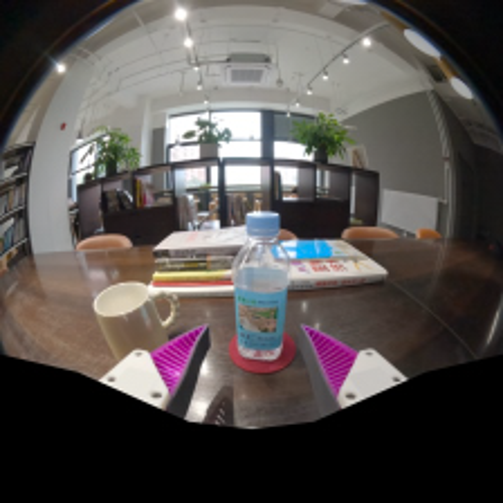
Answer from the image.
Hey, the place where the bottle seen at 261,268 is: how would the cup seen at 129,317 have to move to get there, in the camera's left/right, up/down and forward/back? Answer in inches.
5.4 to the right, 2.1 up and 0.4 forward
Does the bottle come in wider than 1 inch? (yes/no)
yes
